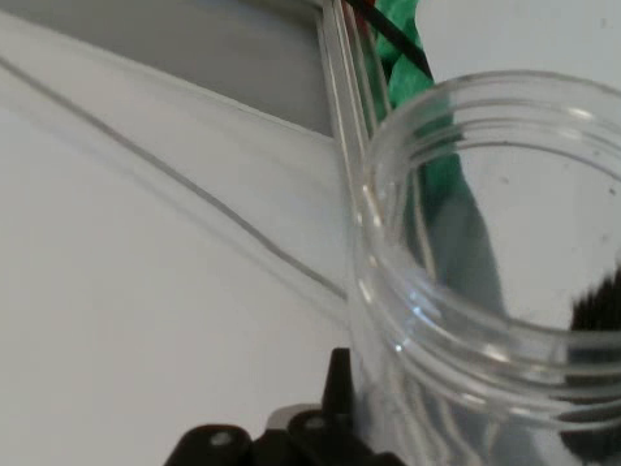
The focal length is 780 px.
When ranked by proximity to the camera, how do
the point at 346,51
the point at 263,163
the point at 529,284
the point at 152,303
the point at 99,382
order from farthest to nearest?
the point at 346,51 → the point at 263,163 → the point at 152,303 → the point at 99,382 → the point at 529,284

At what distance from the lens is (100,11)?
93.1cm

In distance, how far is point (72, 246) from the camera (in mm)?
684

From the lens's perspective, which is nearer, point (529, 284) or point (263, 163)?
point (529, 284)

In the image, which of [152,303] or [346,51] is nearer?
[152,303]

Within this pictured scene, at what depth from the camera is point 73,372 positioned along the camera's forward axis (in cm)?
60.6

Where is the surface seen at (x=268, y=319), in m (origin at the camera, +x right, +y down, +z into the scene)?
(-0.039, 0.082, 0.739)

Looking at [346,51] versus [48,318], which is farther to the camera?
[346,51]

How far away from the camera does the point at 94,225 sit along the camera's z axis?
2.331 feet

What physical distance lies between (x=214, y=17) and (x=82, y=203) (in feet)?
1.377

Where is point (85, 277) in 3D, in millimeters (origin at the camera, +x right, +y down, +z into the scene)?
(-190, 38, 668)

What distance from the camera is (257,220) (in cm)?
82.1

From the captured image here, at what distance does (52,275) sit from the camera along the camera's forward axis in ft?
2.147

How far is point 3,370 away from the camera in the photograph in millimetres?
582

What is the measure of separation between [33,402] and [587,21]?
0.491 metres

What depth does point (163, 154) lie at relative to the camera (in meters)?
0.816

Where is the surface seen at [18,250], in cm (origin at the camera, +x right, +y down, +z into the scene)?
(-24.0, 1.5, 65.6)

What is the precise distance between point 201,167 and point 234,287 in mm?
156

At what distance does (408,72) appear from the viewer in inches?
36.54

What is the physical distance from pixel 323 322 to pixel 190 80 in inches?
13.50

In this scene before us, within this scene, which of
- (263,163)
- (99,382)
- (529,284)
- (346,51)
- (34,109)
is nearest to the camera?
(529,284)

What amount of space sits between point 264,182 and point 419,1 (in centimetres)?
25.3

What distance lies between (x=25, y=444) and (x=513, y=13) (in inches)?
20.19
